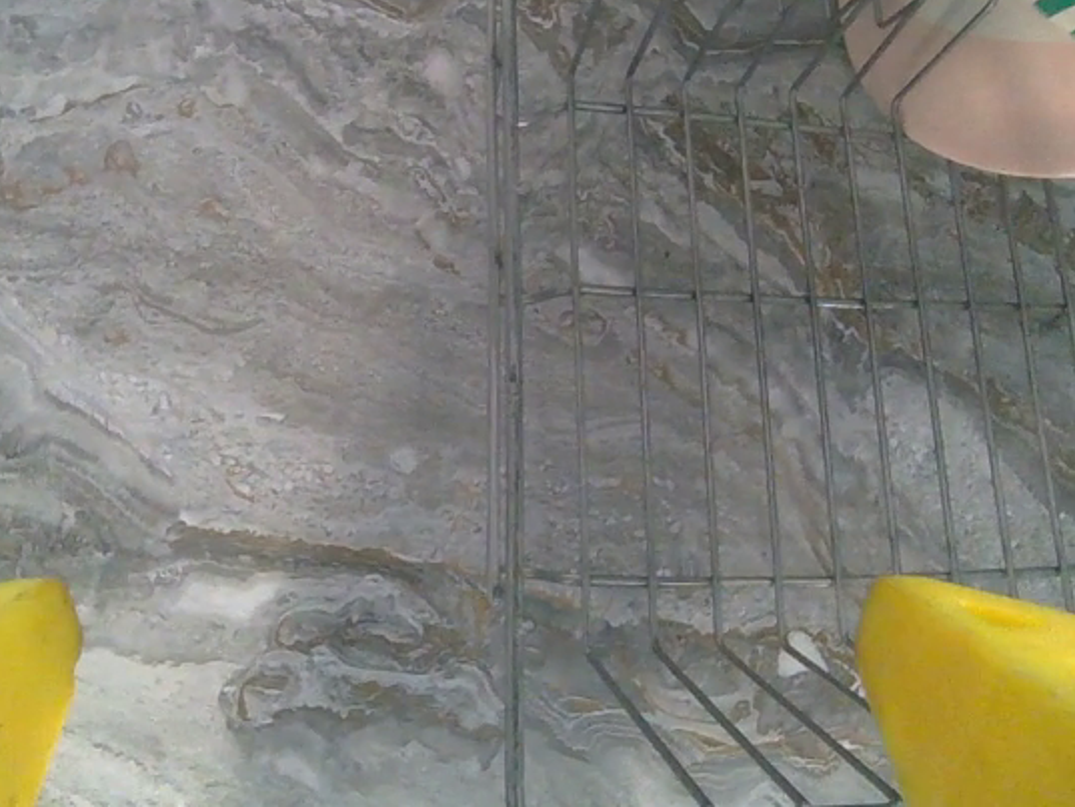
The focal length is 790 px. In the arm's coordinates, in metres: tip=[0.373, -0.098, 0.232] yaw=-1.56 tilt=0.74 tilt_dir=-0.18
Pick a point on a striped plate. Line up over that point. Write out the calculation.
Striped plate: at (987, 47)
Spot straight below the gripper: (371, 574)
Error right in the image: about 0.235 m
Error up in the image: about 0.200 m
Image right, in the arm's axes = (cos(yaw), sin(yaw)) = (cos(-1.56), sin(-1.56)) = (0.011, -1.000)
Image up, in the arm's axes = (-sin(yaw), cos(yaw)) = (1.000, 0.011)
Move = error right * image right + error up * image up = 0.235 * (0.011, -1.000) + 0.200 * (1.000, 0.011) = (0.203, -0.233) m
Target = tip + move = (0.373, -0.098) + (0.203, -0.233) = (0.576, -0.331) m
Distance to move = sqrt(0.203^2 + (-0.233)^2) = 0.309 m
Lined up already (within 0.02 m)? 0.309 >= 0.02, so no
